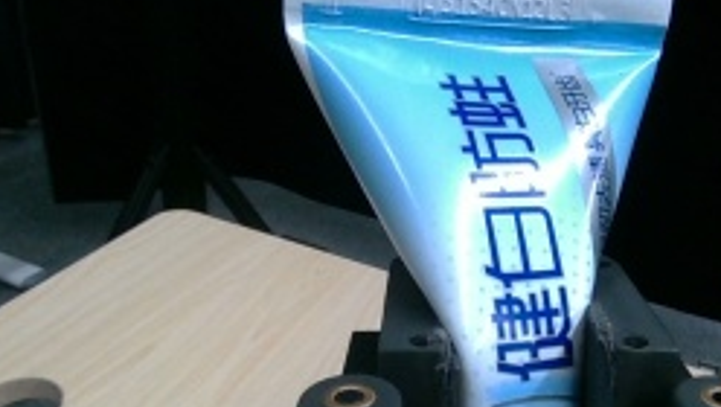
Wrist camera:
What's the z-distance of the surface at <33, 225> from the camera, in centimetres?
Approx. 176.7 cm.
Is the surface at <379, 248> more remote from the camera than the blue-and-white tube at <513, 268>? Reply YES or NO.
YES.
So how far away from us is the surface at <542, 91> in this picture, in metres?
Approx. 0.090 m.
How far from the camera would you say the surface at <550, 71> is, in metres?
Approx. 0.091 m.
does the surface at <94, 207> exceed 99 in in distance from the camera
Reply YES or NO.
NO.
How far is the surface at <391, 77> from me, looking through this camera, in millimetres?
Approx. 89 mm.
